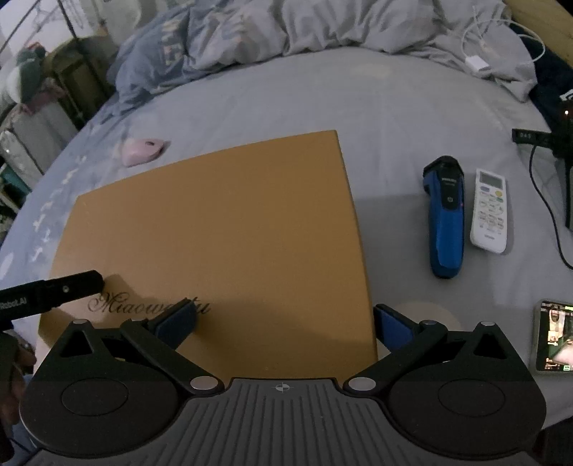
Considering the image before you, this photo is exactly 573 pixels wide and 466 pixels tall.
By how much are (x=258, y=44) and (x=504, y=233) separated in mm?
741

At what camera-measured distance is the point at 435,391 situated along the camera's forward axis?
4.8 centimetres

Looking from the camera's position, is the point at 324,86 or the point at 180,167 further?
the point at 324,86

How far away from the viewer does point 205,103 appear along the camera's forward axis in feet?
1.820

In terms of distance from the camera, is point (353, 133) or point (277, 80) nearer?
point (353, 133)

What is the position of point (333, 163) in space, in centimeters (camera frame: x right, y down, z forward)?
(3.1, -4.8, 16.0)

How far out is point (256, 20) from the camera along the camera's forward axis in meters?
0.584

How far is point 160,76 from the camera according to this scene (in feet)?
2.226

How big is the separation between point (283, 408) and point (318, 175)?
13.3 centimetres

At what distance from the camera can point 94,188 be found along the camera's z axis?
18.40 inches

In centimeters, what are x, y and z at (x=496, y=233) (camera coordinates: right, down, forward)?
(22.3, -0.7, 21.6)

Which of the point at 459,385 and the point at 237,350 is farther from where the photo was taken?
the point at 237,350

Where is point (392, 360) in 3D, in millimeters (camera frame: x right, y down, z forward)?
(30, 33, 65)

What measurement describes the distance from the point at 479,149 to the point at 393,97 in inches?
7.55

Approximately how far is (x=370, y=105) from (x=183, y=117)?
1.310ft

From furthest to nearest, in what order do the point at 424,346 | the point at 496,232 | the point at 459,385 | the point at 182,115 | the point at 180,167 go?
the point at 182,115, the point at 496,232, the point at 180,167, the point at 424,346, the point at 459,385

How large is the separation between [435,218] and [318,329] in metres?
0.192

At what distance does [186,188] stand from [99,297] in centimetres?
9.9

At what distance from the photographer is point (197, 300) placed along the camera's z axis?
0.135 m

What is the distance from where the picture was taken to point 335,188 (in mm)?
150

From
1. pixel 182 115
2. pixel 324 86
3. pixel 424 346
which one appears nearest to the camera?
pixel 424 346

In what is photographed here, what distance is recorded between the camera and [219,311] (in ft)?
0.424

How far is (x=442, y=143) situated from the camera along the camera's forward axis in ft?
1.067
